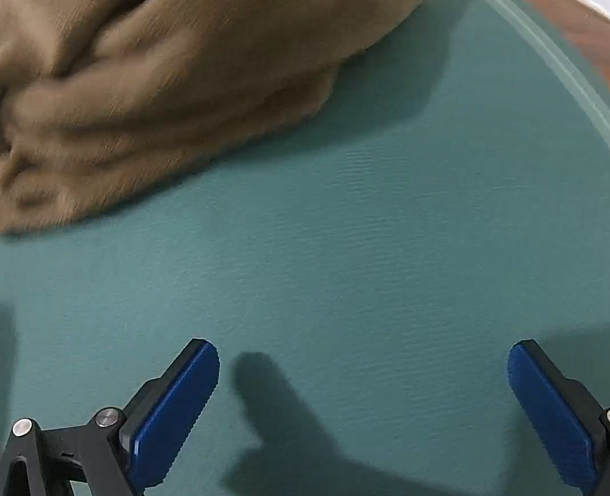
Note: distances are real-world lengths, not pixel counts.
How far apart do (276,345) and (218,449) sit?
4.8cm

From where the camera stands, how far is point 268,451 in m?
0.11

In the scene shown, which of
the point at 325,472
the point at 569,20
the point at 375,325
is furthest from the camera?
the point at 569,20

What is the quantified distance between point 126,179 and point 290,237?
0.328 feet

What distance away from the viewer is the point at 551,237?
4.87 inches

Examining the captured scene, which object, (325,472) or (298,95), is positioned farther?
(298,95)

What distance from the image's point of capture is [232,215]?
0.15 m

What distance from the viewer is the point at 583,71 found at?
0.17 metres

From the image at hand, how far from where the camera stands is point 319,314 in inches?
5.09

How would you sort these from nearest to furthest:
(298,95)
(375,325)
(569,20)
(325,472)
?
(325,472) → (375,325) → (298,95) → (569,20)

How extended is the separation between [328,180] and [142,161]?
0.10m

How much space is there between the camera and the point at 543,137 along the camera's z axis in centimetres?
14.7

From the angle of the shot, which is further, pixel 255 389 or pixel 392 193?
pixel 392 193

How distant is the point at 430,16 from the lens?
8.29 inches

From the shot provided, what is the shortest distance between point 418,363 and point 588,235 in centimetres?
9.8

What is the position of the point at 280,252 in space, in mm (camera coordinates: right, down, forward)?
(-10, 2, 142)

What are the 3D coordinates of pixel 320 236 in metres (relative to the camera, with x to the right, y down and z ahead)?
(0.006, -0.005, 0.143)

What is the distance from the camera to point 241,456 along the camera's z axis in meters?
0.11

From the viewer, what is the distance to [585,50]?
0.18 metres

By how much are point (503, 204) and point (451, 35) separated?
5.71 inches

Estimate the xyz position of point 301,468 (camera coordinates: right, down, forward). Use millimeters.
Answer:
(-4, 76, 105)

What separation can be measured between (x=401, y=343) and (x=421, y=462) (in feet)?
0.15

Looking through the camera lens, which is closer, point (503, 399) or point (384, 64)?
point (503, 399)
